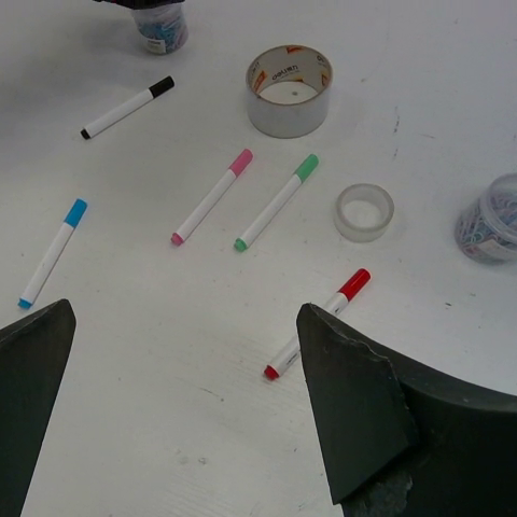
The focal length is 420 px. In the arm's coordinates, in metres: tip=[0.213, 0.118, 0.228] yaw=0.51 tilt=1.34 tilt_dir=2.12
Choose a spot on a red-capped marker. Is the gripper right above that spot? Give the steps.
Red-capped marker: pixel (288, 355)
Where the gripper would land: (239, 399)
Offset right in the picture: about 0.041 m
Offset up in the picture: about 0.032 m
Picture right, in the arm's axes = (cos(yaw), sin(yaw)) = (cos(0.51), sin(0.51)) = (0.873, 0.488)
Picture up, in the arm's axes = (-sin(yaw), cos(yaw)) = (-0.488, 0.873)
Move = offset right * picture right + offset up * picture up = 0.041 * (0.873, 0.488) + 0.032 * (-0.488, 0.873) = (0.020, 0.048) m
Target = tip + move = (0.213, 0.118) + (0.020, 0.048) = (0.233, 0.166) m
Distance to move = sqrt(0.020^2 + 0.048^2) = 0.052 m
Lined up (within 0.02 m)? 0.052 >= 0.02, so no
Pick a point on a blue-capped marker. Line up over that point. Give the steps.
Blue-capped marker: pixel (53, 252)
Where the gripper would land: (239, 399)
Offset right in the picture: about -0.179 m
Offset up in the picture: about 0.143 m
Picture right, in the arm's axes = (cos(yaw), sin(yaw)) = (cos(0.51), sin(0.51)) = (0.873, 0.488)
Picture up, in the arm's axes = (-sin(yaw), cos(yaw)) = (-0.488, 0.873)
Move = offset right * picture right + offset up * picture up = -0.179 * (0.873, 0.488) + 0.143 * (-0.488, 0.873) = (-0.226, 0.037) m
Target = tip + move = (0.213, 0.118) + (-0.226, 0.037) = (-0.013, 0.155) m
Distance to move = sqrt((-0.226)^2 + 0.037^2) = 0.229 m
Lined up before moving (within 0.02 m)? 0.229 >= 0.02, so no
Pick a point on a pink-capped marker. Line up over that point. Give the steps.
Pink-capped marker: pixel (213, 195)
Where the gripper would land: (239, 399)
Offset right in the picture: about -0.018 m
Offset up in the picture: about 0.191 m
Picture right, in the arm's axes = (cos(yaw), sin(yaw)) = (cos(0.51), sin(0.51)) = (0.873, 0.488)
Picture up, in the arm's axes = (-sin(yaw), cos(yaw)) = (-0.488, 0.873)
Move = offset right * picture right + offset up * picture up = -0.018 * (0.873, 0.488) + 0.191 * (-0.488, 0.873) = (-0.109, 0.158) m
Target = tip + move = (0.213, 0.118) + (-0.109, 0.158) = (0.104, 0.276) m
Distance to move = sqrt((-0.109)^2 + 0.158^2) = 0.192 m
Lined up before moving (within 0.02 m)? 0.192 >= 0.02, so no
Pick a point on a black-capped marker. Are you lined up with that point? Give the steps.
Black-capped marker: pixel (127, 107)
Where the gripper would land: (239, 399)
Offset right in the picture: about -0.115 m
Offset up in the picture: about 0.319 m
Picture right, in the arm's axes = (cos(yaw), sin(yaw)) = (cos(0.51), sin(0.51)) = (0.873, 0.488)
Picture up, in the arm's axes = (-sin(yaw), cos(yaw)) = (-0.488, 0.873)
Move = offset right * picture right + offset up * picture up = -0.115 * (0.873, 0.488) + 0.319 * (-0.488, 0.873) = (-0.256, 0.222) m
Target = tip + move = (0.213, 0.118) + (-0.256, 0.222) = (-0.043, 0.340) m
Distance to move = sqrt((-0.256)^2 + 0.222^2) = 0.339 m
Lined up (within 0.02 m)? 0.339 >= 0.02, so no
